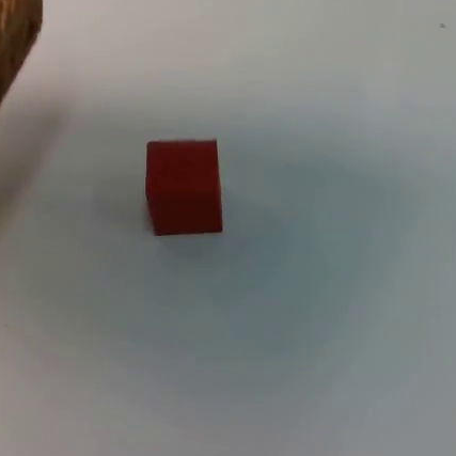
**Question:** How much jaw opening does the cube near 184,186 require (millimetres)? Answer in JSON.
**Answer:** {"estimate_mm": 49}

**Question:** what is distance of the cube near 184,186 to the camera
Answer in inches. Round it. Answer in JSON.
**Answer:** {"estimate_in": 17}

